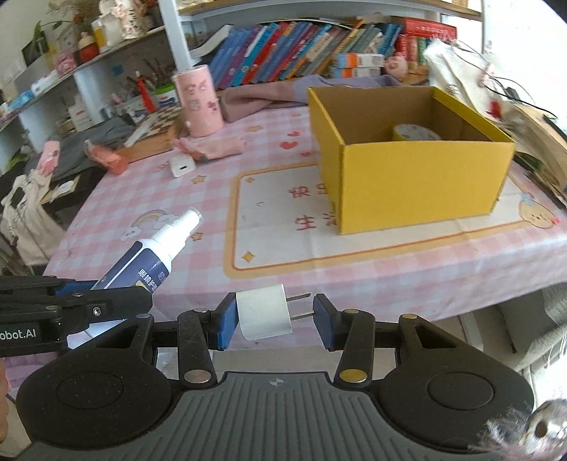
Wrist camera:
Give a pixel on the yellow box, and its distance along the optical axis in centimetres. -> [407, 170], 23.5 centimeters
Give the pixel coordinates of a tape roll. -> [414, 133]
